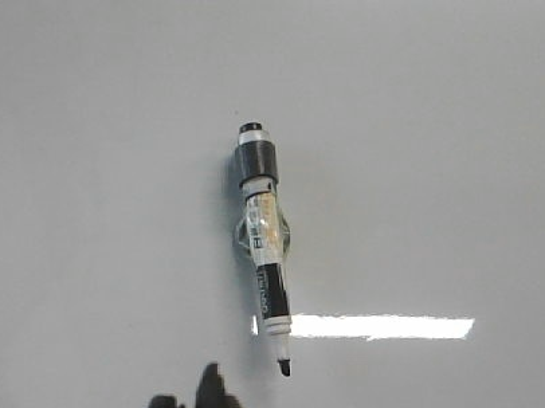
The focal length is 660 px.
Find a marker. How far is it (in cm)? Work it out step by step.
Location: (263, 222)
Edges: (257, 122), (268, 336)
Apparent span = √((268 − 257)² + (336 − 122)²) = 214 px
True span ≈ 11.5 cm
Distance = focal length × true span / apparent span = 660 × 11.5 / 214 = 35.5 cm
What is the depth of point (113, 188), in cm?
37.5
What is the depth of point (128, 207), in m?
0.37
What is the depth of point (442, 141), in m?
0.38
